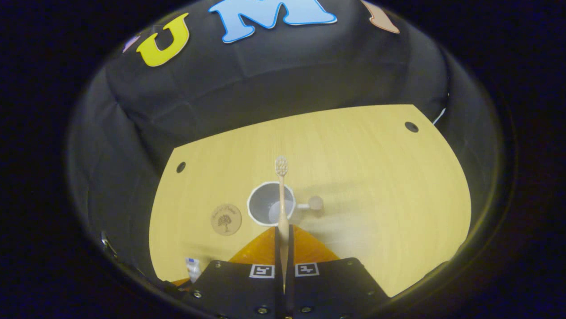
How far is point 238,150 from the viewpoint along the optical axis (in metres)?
0.452

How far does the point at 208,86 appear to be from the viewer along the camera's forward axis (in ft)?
1.344

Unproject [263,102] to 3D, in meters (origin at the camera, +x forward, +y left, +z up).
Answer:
(0.472, 0.070, 0.233)

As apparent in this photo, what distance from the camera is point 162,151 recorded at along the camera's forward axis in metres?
0.660

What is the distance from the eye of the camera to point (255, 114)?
517 mm

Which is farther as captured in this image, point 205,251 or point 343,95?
point 343,95

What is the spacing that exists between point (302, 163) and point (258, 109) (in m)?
0.296

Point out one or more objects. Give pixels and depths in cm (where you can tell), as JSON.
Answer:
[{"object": "cup", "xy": [270, 209], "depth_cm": 26.9}, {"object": "desktop", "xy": [376, 176], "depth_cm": 28.8}, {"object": "toothbrush", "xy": [282, 195]}]

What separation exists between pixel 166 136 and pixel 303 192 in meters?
0.760

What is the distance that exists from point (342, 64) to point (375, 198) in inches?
17.44

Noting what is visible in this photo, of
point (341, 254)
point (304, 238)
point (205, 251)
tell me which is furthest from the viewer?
point (205, 251)

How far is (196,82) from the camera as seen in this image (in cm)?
38.6

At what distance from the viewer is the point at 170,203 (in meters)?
0.373

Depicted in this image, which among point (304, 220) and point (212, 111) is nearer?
point (304, 220)

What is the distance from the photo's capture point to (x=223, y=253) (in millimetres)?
249

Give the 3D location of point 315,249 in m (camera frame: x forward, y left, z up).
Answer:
(0.092, -0.026, -0.081)

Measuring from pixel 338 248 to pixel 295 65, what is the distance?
0.549 metres

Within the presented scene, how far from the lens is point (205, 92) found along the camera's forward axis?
1.411ft
